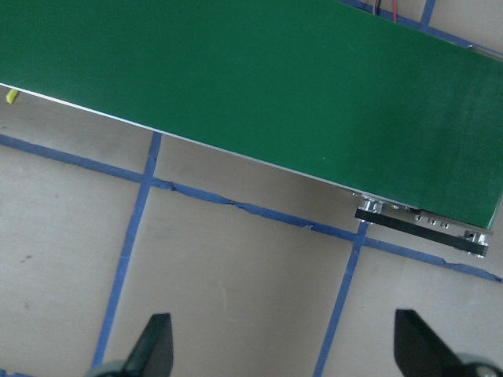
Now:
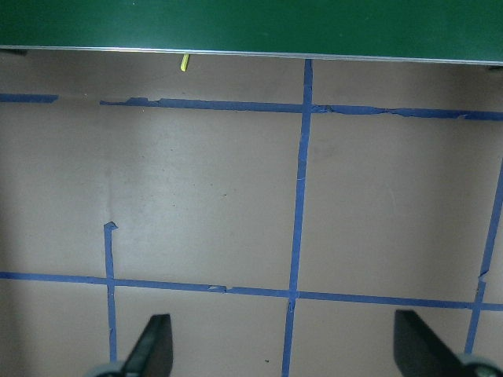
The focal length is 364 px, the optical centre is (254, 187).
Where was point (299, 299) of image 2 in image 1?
out of view
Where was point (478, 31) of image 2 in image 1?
[319, 148]
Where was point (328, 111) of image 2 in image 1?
[170, 188]
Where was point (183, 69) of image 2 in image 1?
[9, 102]
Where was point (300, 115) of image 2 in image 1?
[138, 185]
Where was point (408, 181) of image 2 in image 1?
[243, 283]
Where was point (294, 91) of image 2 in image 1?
[135, 158]
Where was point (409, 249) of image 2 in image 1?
[232, 359]
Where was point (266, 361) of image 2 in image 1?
out of view
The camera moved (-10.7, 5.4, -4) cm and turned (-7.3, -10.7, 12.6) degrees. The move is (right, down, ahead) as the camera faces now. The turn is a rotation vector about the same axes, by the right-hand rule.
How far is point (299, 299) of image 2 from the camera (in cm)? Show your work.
Match in image 1: out of view, so can't triangulate
Depth by eye ≈ 48.5 cm
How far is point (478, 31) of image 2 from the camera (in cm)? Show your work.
Match in image 1: (319, 148)
Lens distortion: small
Corrected for the turn = (319, 148) rotated by (7.3, 10.7, -12.6) degrees = (378, 75)
Shift in x = 378 − 478 = -100 px
Pixels from centre = 378 − 254 = 124 px
Depth = (focal length × move right − pixels from centre × move ahead) ÷ shift = (364 × (-10.7) − 124 × (-4)) ÷ (-100) = (-3894.8 − (-496)) ÷ (-100) = -3398.8 ÷ (-100) = 34.0 cm
